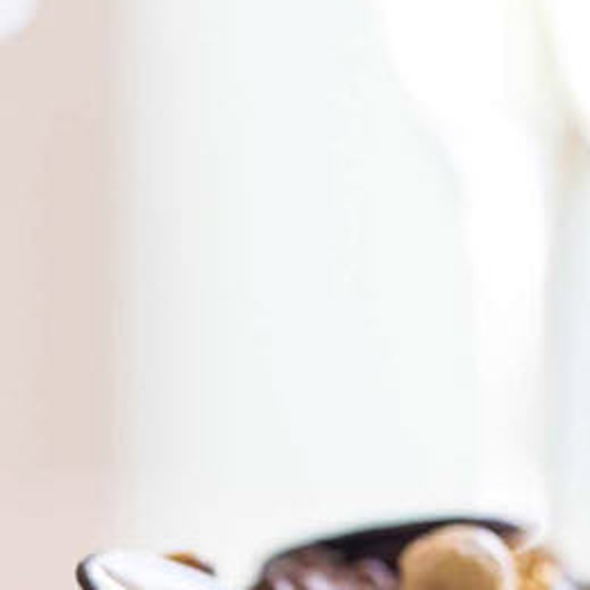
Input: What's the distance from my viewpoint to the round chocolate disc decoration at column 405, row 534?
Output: Roughly 54.7 cm
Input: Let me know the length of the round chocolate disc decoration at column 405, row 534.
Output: Roughly 3.9 cm
